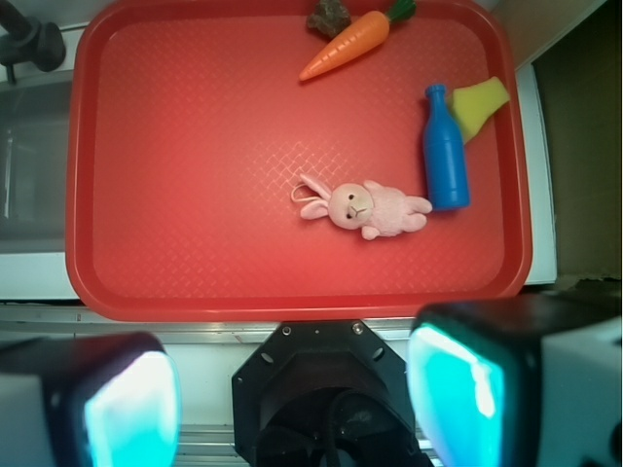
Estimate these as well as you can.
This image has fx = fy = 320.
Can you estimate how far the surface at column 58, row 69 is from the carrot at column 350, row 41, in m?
0.285
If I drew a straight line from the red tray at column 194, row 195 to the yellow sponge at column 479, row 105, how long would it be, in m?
0.261
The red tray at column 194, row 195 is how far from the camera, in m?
0.286
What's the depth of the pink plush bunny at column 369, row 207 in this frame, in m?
0.256
